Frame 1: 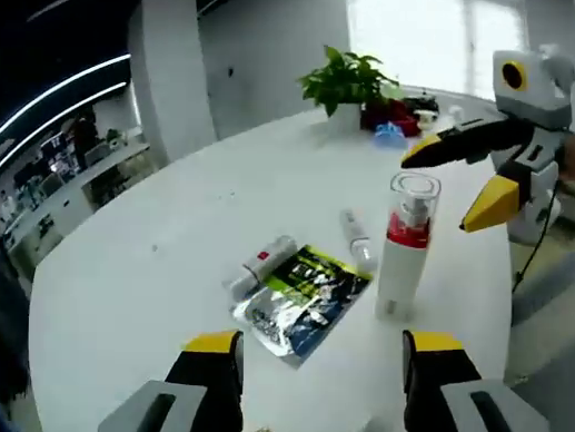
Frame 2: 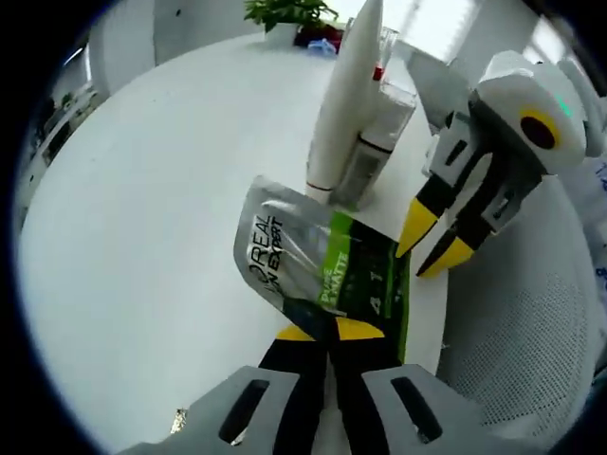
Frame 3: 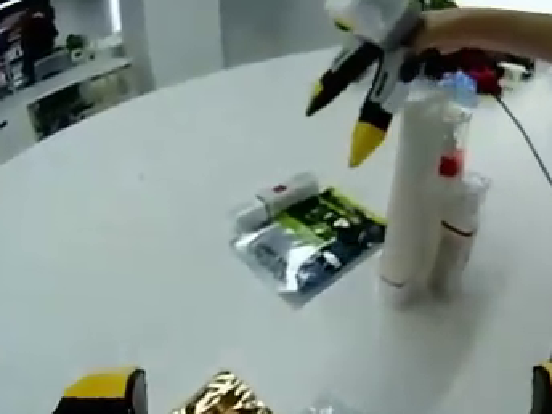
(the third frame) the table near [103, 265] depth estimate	366 mm
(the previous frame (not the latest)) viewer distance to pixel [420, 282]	179 mm
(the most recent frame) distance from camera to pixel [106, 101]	3127 mm
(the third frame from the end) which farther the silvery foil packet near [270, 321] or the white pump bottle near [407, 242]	the silvery foil packet
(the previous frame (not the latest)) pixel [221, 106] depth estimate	256 mm
